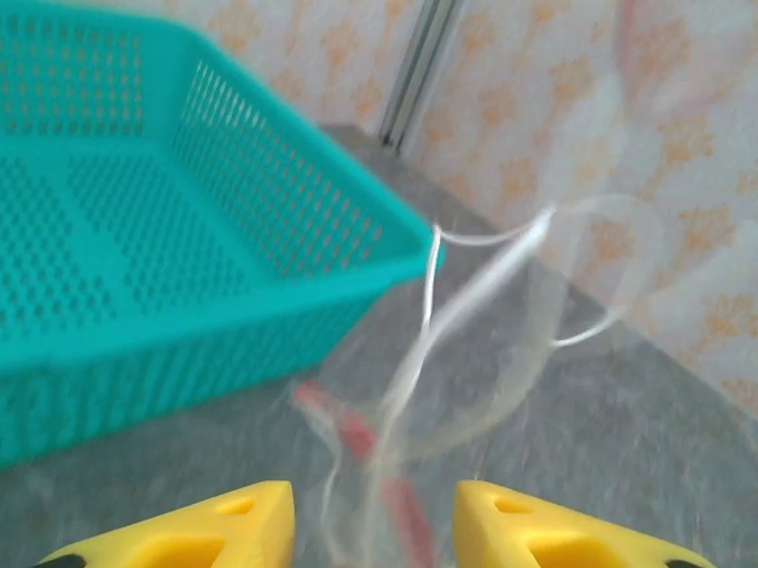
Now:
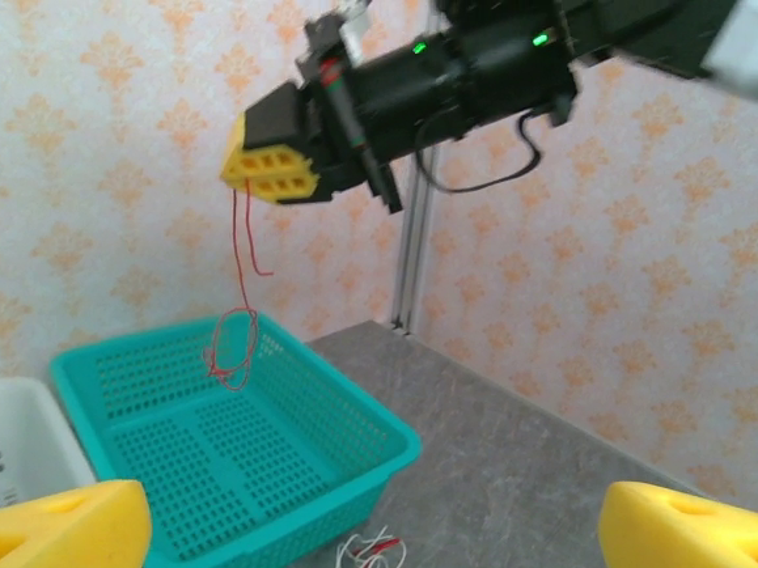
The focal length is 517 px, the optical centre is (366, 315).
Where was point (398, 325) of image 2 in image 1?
[387, 142]
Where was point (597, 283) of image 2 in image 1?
[692, 115]
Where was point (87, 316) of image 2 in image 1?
out of view
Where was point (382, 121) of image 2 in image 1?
out of view
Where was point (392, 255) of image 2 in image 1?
[401, 37]
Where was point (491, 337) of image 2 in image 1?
[508, 177]
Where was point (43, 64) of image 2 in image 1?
out of view
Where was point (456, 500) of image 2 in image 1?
[454, 362]
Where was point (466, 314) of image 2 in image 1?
[482, 142]
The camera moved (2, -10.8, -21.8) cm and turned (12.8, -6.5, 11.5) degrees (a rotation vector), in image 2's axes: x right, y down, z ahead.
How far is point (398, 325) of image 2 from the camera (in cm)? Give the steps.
Same point in image 1: (387, 142)
Lens distortion: small
With the camera's turn undone = (387, 142) rotated by (-12.8, 6.5, -11.5) degrees = (421, 256)
Shift in y = 256 - 325 = -69 px
Pixels from centre = 256 - 315 = -59 px
Depth = (focal length · move down - pixels from centre · move ahead) / shift = (517 · (-10.8) - (-59) · (-21.8)) / (-69) = (-5583.6 - 1286.2) / (-69) = -6869.8 / (-69) = 99.6 cm
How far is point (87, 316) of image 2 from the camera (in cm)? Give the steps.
Same point in image 1: out of view, so can't triangulate
Estimated depth ≈ 59.0 cm
